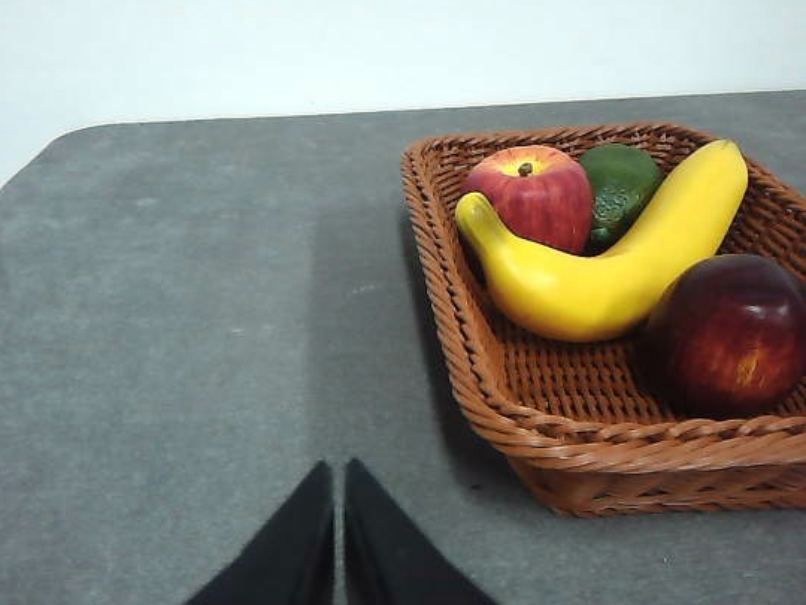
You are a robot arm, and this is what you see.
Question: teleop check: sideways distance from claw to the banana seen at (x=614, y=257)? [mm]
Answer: right by 127 millimeters

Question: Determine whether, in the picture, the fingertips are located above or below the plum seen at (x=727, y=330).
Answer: below

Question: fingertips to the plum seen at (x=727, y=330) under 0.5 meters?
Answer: yes

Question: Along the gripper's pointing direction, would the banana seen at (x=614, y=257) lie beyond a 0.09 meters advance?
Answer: yes

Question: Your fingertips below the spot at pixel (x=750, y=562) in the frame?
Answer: no

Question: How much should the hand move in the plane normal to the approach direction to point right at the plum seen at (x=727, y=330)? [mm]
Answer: right by 142 millimeters and down by 22 millimeters

